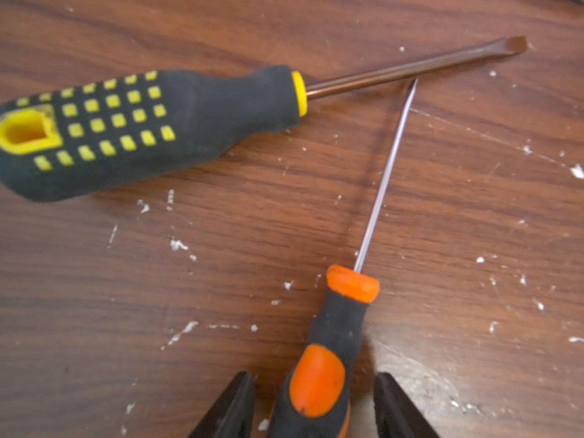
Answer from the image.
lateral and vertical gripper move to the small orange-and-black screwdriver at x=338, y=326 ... 0.9 centimeters to the right and 2.5 centimeters up
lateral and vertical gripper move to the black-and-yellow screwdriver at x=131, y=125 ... 5.1 centimeters to the left and 8.3 centimeters up
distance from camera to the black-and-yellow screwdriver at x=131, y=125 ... 6.9 centimeters
